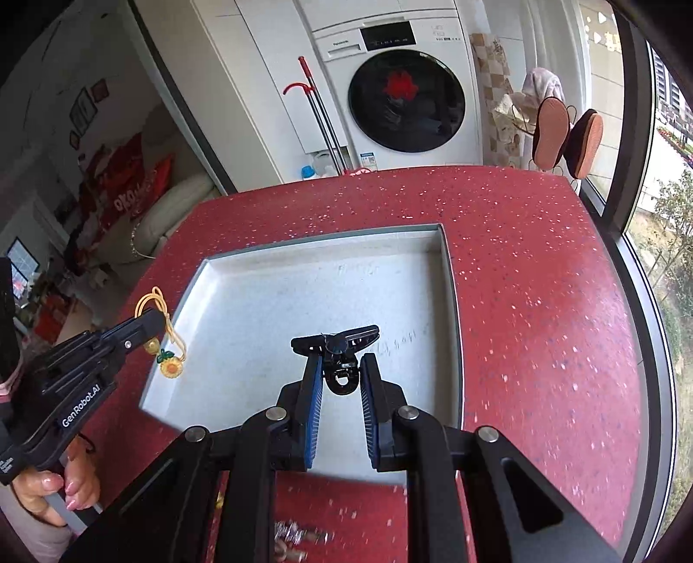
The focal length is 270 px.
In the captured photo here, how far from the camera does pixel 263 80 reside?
853mm

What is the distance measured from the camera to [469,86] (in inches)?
28.45

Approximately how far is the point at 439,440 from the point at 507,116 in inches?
38.26

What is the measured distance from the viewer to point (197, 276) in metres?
0.30

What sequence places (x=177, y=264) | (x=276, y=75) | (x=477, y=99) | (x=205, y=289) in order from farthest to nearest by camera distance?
1. (x=276, y=75)
2. (x=477, y=99)
3. (x=177, y=264)
4. (x=205, y=289)

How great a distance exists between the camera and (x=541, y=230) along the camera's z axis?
22.7 centimetres

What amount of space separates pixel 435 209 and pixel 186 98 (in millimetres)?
1138

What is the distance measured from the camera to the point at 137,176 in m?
1.53

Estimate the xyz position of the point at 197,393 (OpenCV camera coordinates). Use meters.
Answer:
(-0.147, 0.102, 0.235)

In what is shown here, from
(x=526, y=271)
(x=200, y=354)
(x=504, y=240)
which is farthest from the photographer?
(x=200, y=354)

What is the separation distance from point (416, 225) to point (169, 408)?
324 millimetres

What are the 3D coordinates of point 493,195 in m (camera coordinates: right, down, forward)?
(0.195, -0.127, 0.280)

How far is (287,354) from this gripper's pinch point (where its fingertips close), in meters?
0.11

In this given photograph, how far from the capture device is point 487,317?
0.648 feet

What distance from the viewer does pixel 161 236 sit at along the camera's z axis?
942 millimetres

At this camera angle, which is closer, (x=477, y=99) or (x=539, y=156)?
(x=539, y=156)

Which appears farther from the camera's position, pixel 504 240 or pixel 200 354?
pixel 200 354

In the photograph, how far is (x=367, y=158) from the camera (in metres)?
1.17

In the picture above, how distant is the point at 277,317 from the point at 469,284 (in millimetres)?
186

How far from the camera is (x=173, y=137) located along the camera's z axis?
1182 mm

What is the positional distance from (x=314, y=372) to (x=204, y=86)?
3.813ft

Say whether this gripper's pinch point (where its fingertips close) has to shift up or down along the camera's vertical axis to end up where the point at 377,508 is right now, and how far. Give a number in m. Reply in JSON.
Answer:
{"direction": "down", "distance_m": 0.108}

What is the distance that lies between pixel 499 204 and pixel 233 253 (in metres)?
0.33

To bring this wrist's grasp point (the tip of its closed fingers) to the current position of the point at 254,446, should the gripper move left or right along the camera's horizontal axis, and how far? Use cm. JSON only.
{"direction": "left", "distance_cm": 2.3}

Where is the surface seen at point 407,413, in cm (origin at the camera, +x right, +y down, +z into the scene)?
(2.1, 3.6, 7.3)

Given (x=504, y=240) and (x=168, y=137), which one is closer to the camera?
(x=504, y=240)

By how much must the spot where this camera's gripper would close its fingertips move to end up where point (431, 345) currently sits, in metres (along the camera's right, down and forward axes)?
(0.070, 0.002, 0.066)
